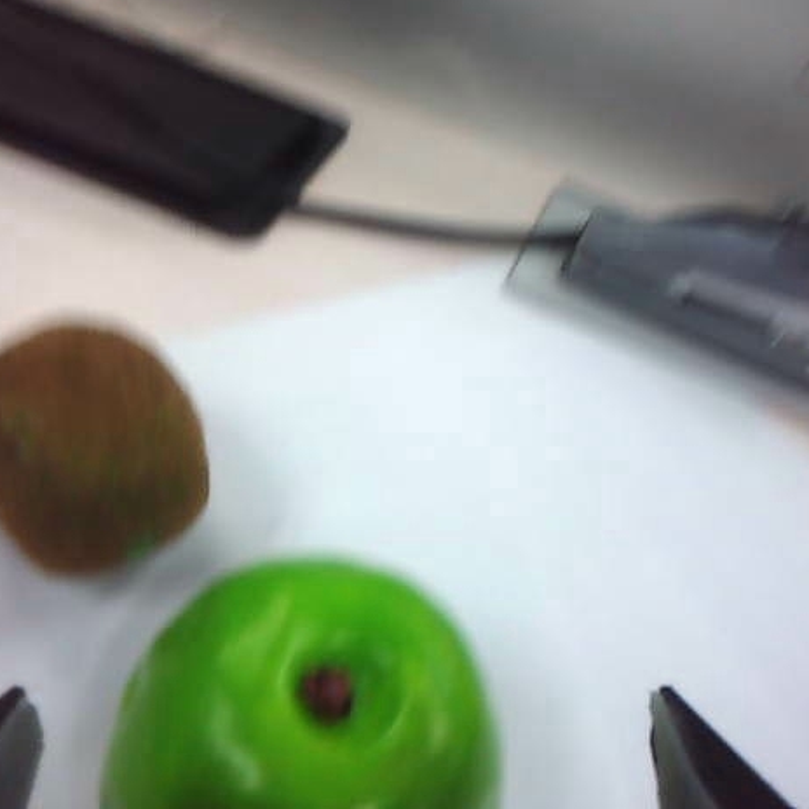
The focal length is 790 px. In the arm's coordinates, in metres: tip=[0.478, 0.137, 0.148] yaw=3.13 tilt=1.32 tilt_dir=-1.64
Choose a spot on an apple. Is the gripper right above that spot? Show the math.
Apple: pixel (304, 696)
Going straight down, the gripper lands at: (301, 801)
Offset right in the image ≈ -0.001 m
Offset up in the image ≈ 0.016 m
Image right, in the arm's axes = (cos(yaw), sin(yaw)) = (cos(3.13), sin(3.13)) = (-1.000, 0.012)
Image up, in the arm's axes = (-sin(yaw), cos(yaw)) = (-0.012, -1.000)
Move = offset right * image right + offset up * image up = -0.001 * (-1.000, 0.012) + 0.016 * (-0.012, -1.000) = (0.001, -0.016) m
Target = tip + move = (0.478, 0.137) + (0.001, -0.016) = (0.479, 0.121) m
Distance to move = sqrt(0.001^2 + (-0.016)^2) = 0.016 m
Lined up (within 0.02 m)? 0.016 < 0.02, so yes
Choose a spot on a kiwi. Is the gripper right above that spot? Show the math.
Kiwi: pixel (79, 441)
Going straight down, the gripper lands at: (301, 801)
Offset right in the image ≈ -0.059 m
Offset up in the image ≈ 0.079 m
Image right, in the arm's axes = (cos(yaw), sin(yaw)) = (cos(3.13), sin(3.13)) = (-1.000, 0.012)
Image up, in the arm's axes = (-sin(yaw), cos(yaw)) = (-0.012, -1.000)
Move = offset right * image right + offset up * image up = -0.059 * (-1.000, 0.012) + 0.079 * (-0.012, -1.000) = (0.058, -0.080) m
Target = tip + move = (0.478, 0.137) + (0.058, -0.080) = (0.536, 0.057) m
Distance to move = sqrt(0.058^2 + (-0.080)^2) = 0.099 m
Lined up (within 0.02 m)? 0.099 >= 0.02, so no
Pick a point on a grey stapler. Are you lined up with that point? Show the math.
Grey stapler: pixel (754, 302)
Going straight down, the gripper lands at: (301, 801)
Offset right in the image ≈ 0.163 m
Offset up in the image ≈ 0.212 m
Image right, in the arm's axes = (cos(yaw), sin(yaw)) = (cos(3.13), sin(3.13)) = (-1.000, 0.012)
Image up, in the arm's axes = (-sin(yaw), cos(yaw)) = (-0.012, -1.000)
Move = offset right * image right + offset up * image up = 0.163 * (-1.000, 0.012) + 0.212 * (-0.012, -1.000) = (-0.166, -0.210) m
Target = tip + move = (0.478, 0.137) + (-0.166, -0.210) = (0.312, -0.073) m
Distance to move = sqrt((-0.166)^2 + (-0.210)^2) = 0.268 m
Lined up (within 0.02 m)? 0.268 >= 0.02, so no
